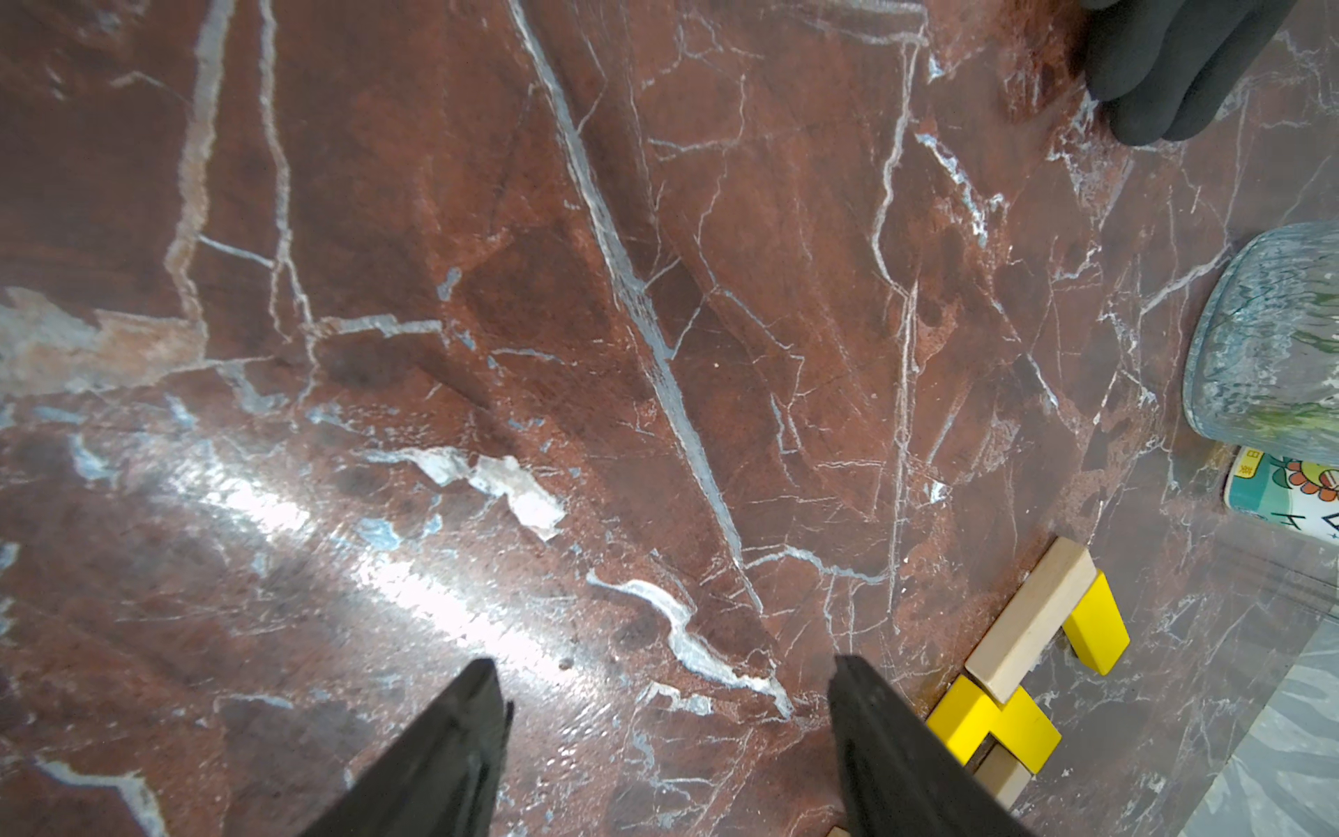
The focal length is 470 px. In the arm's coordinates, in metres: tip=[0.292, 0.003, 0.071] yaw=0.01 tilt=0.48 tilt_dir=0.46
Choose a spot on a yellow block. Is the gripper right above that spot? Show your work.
Yellow block: at (964, 716)
Spot straight below the gripper: (586, 537)
Offset right in the image ≈ 0.196 m
Offset up in the image ≈ -0.137 m
Image right, in the arm's axes = (cos(yaw), sin(yaw)) = (cos(0.01), sin(0.01)) = (1.000, 0.010)
Image up, in the arm's axes = (-sin(yaw), cos(yaw)) = (-0.010, 1.000)
Move = offset right × image right + offset up × image up = 0.196 × (1.000, 0.010) + (-0.137) × (-0.010, 1.000) = (0.197, -0.135) m
Goal = tip + move = (0.292, 0.003) + (0.197, -0.135) = (0.489, -0.132) m
Distance to move = √(0.197² + (-0.135)²) = 0.239 m
Lined up (within 0.02 m)? 0.239 ≥ 0.02, so no
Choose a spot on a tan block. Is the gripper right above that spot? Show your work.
Tan block: at (1062, 577)
Spot straight below the gripper: (586, 537)
Offset right in the image ≈ 0.257 m
Offset up in the image ≈ -0.074 m
Image right, in the arm's axes = (cos(yaw), sin(yaw)) = (cos(0.01), sin(0.01)) = (1.000, 0.010)
Image up, in the arm's axes = (-sin(yaw), cos(yaw)) = (-0.010, 1.000)
Move = offset right × image right + offset up × image up = 0.257 × (1.000, 0.010) + (-0.074) × (-0.010, 1.000) = (0.258, -0.071) m
Goal = tip + move = (0.292, 0.003) + (0.258, -0.071) = (0.550, -0.068) m
Distance to move = √(0.258² + (-0.071)²) = 0.268 m
Lined up (within 0.02 m)? 0.268 ≥ 0.02, so no
